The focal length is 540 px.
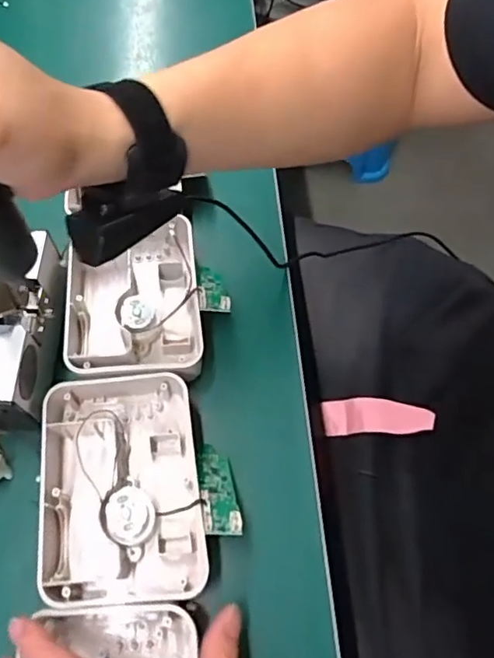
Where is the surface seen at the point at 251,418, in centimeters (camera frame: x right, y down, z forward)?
(-0.1, 6.4, 45.1)

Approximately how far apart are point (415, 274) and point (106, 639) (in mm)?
411

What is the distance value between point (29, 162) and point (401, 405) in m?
0.41

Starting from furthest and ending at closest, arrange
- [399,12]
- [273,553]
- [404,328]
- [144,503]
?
1. [404,328]
2. [273,553]
3. [144,503]
4. [399,12]

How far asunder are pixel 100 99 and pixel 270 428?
0.958 ft

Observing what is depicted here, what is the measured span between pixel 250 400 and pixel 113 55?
38.9 cm

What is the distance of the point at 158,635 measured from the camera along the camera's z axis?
1.200 ft

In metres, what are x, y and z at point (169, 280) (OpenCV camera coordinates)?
(-0.064, -0.042, 0.439)

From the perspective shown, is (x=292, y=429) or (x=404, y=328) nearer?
(x=292, y=429)

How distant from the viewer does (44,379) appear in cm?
38.0

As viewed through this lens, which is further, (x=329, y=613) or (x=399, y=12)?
(x=329, y=613)

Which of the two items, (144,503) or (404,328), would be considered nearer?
(144,503)

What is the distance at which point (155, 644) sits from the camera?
363mm

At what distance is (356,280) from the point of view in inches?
22.07

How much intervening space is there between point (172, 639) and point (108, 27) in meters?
0.57

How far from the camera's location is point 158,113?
24.6cm

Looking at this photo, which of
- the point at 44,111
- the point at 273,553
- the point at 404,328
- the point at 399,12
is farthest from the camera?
the point at 404,328

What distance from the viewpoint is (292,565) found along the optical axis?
0.41 m

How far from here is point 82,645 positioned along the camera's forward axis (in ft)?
1.17

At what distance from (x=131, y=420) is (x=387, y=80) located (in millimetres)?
283

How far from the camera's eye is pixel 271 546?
1.360 feet

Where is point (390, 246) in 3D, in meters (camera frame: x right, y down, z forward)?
(0.144, -0.092, 0.593)

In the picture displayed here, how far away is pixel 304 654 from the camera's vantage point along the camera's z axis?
37.7 cm
